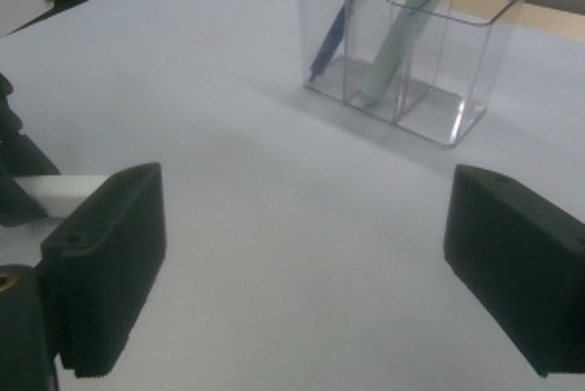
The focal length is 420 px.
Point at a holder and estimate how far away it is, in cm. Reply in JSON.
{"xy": [449, 27], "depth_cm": 22.1}
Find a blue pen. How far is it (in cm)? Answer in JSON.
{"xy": [337, 27], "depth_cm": 27.4}
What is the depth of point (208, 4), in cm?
46.4
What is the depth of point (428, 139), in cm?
27.9
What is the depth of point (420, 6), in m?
0.243
